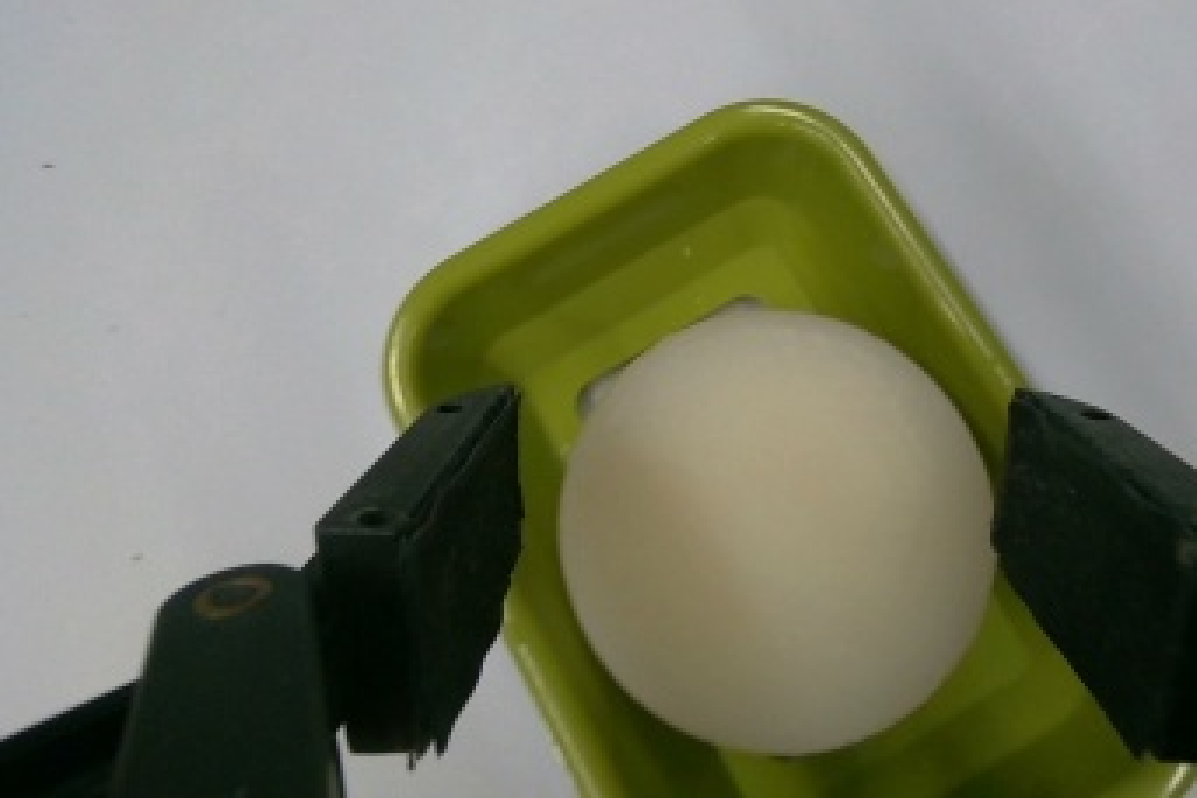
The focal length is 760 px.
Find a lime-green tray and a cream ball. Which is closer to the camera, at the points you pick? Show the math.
Lime-green tray: at (680, 222), depth ≈ 14.5 cm
Cream ball: at (768, 530), depth ≈ 11.1 cm
Depths: 11.1 < 14.5
Closer: cream ball
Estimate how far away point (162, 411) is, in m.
0.17
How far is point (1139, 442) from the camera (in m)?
0.08
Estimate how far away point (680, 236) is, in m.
0.15
